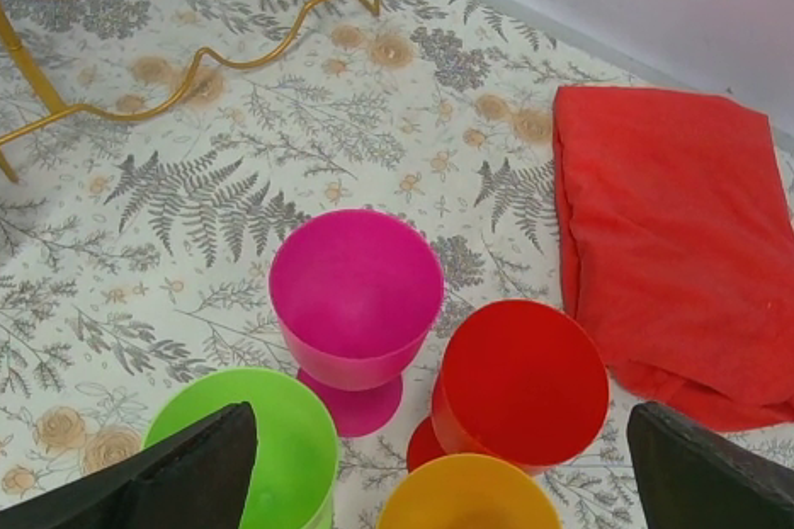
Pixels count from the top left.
Operator: Judging by the camera image, is 'the gripper is not to the right of the pink cup' true or false?
Robot: false
Operator: To put the red cloth at (684, 281) at the image centre by sliding the object itself, should it move left or right?
Robot: left
Operator: If I flick the red cloth at (684, 281) sideways toward whichever left-or-right border of the image is farthest, does it go left or right?
Robot: left
